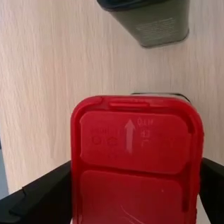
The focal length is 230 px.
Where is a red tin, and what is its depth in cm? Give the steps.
Pixel: (135, 176)
Edge pixels: (72, 174), (199, 174)
Size in the image = 199 − 72 = 127 px
True size ≈ 4.6 cm
Depth = focal length × true size ÷ size in the image = 230 × 4.6 ÷ 127 = 8.3 cm
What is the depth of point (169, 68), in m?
0.149
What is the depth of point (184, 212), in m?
0.079
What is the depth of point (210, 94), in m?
0.145
